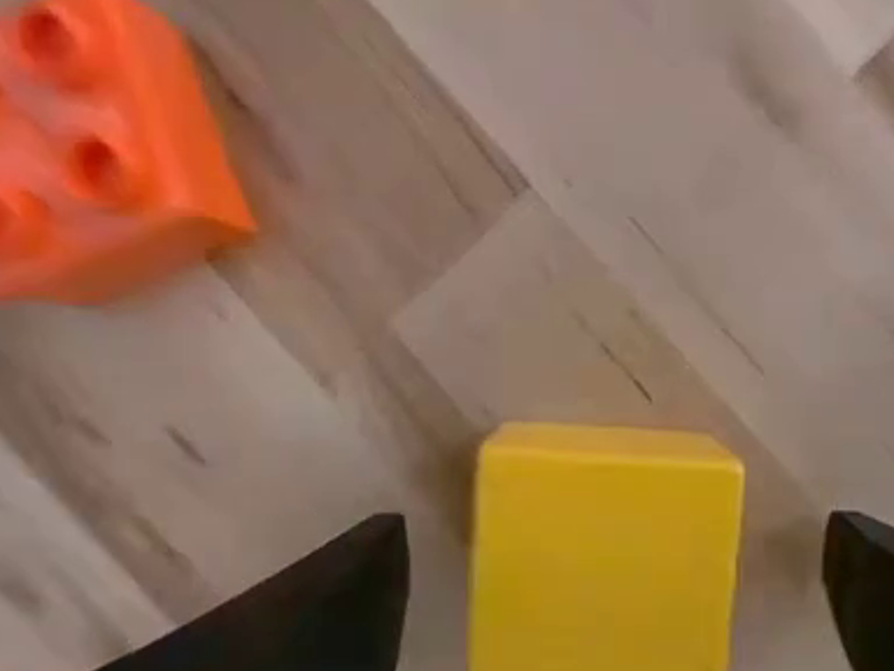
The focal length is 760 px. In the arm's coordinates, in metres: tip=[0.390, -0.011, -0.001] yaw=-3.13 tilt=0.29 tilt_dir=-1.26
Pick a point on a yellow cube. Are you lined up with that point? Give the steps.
Yellow cube: at (608, 564)
Where the gripper would land: (626, 540)
Gap right in the picture ~ -0.002 m
Gap up in the picture ~ 0.003 m
Picture right, in the arm's axes = (cos(yaw), sin(yaw)) = (cos(-3.13), sin(-3.13)) = (-1.000, -0.012)
Picture up, in the arm's axes = (-sin(yaw), cos(yaw)) = (0.012, -1.000)
Move = gap right * picture right + gap up * picture up = -0.002 * (-1.000, -0.012) + 0.003 * (0.012, -1.000) = (0.002, -0.003) m
Target = tip + move = (0.390, -0.011) + (0.002, -0.003) = (0.392, -0.014) m
Length of the move = sqrt(0.002**2 + (-0.003)**2) = 0.004 m
Lined up (within 0.02 m)? 0.004 < 0.02, so yes
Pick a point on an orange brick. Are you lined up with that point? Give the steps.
Orange brick: at (64, 143)
Where the gripper would land: (626, 540)
Gap right in the picture ~ -0.069 m
Gap up in the picture ~ 0.053 m
Picture right, in the arm's axes = (cos(yaw), sin(yaw)) = (cos(-3.13), sin(-3.13)) = (-1.000, -0.012)
Picture up, in the arm's axes = (-sin(yaw), cos(yaw)) = (0.012, -1.000)
Move = gap right * picture right + gap up * picture up = -0.069 * (-1.000, -0.012) + 0.053 * (0.012, -1.000) = (0.070, -0.052) m
Target = tip + move = (0.390, -0.011) + (0.070, -0.052) = (0.460, -0.063) m
Length of the move = sqrt(0.070**2 + (-0.052)**2) = 0.087 m
Lined up (within 0.02 m)? 0.087 >= 0.02, so no
